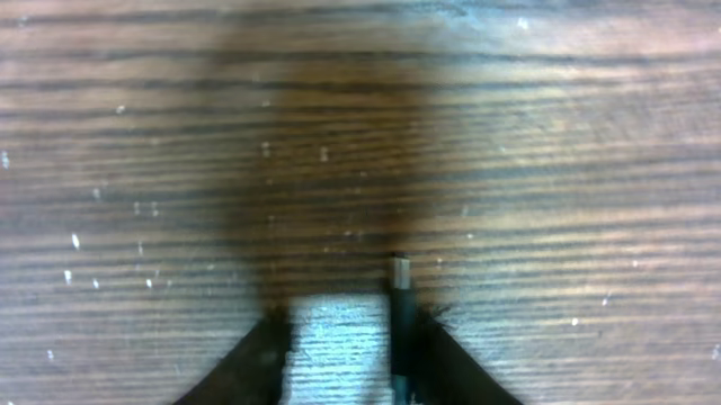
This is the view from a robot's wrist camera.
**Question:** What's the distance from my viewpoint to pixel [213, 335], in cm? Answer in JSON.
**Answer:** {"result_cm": 9.9}

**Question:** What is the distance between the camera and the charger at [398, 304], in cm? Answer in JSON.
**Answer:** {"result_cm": 9.6}

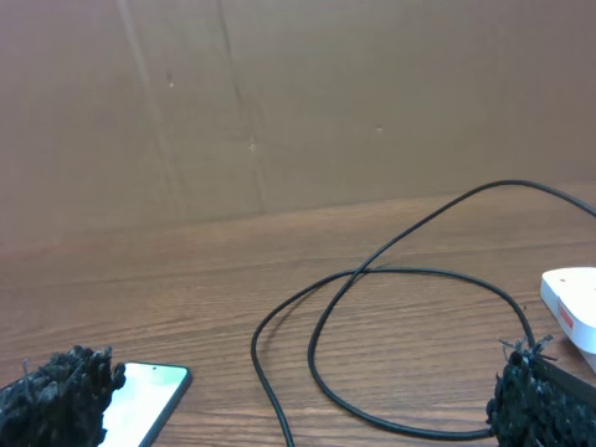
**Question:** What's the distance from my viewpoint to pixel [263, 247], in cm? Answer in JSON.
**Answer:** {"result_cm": 55.7}

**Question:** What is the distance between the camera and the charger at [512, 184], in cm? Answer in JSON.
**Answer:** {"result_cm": 59.0}

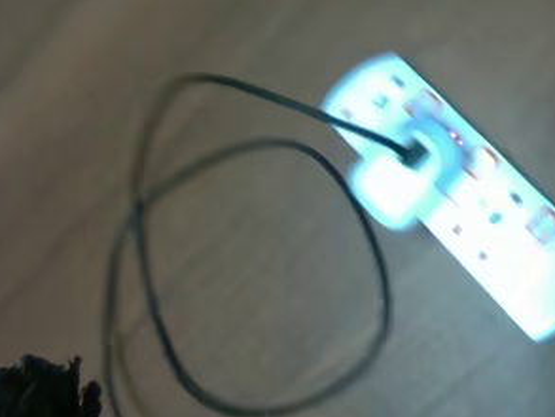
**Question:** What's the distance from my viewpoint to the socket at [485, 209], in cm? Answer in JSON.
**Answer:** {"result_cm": 36.4}

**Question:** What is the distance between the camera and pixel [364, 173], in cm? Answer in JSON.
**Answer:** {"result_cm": 37.2}

